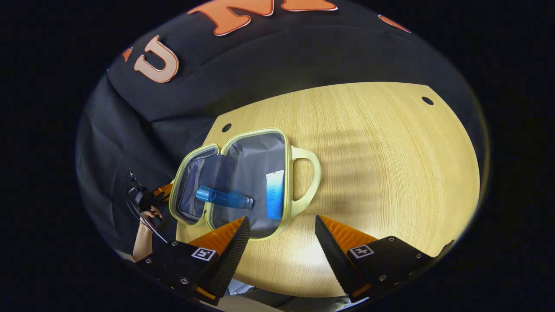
22 centimeters — is the point at (325, 172) closer than that to the camera? Return a boolean. -> False
Depth to the yellow suitcase at (243, 143), please. [centimeters] A rough figure will do. Digits only. -> 43
What's the z-distance of the wooden table at (368, 151) from the camera? [centimeters] A rough figure will do. Digits only. -> 29
Which lies at a shorter distance from the camera: the point at (372, 208) or the blue bottle at (223, 198)? -> point at (372, 208)
The blue bottle at (223, 198) to the wooden table at (368, 151), how far? [centimeters] A rough figure will do. Digits only. -> 38
